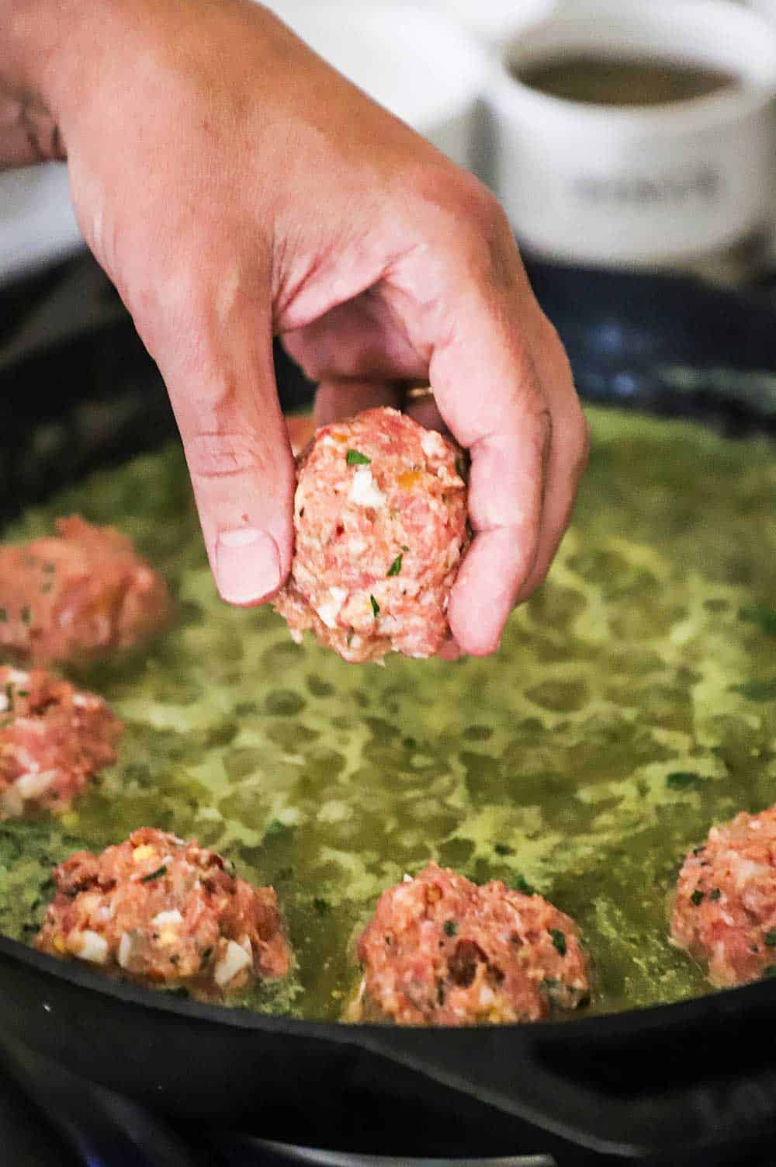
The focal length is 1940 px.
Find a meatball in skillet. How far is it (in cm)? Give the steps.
Position in the image: (166, 916)
Edges: (56, 893), (287, 944)
Apparent size = √((287 − 56)² + (944 − 893)²) = 237 px
Real size ≈ 4.8 cm
Distance = focal length × real size / apparent size = 1940 × 4.8 / 237 = 39.3 cm
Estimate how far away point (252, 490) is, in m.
0.387
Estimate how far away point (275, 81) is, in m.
0.406
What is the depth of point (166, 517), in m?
0.541
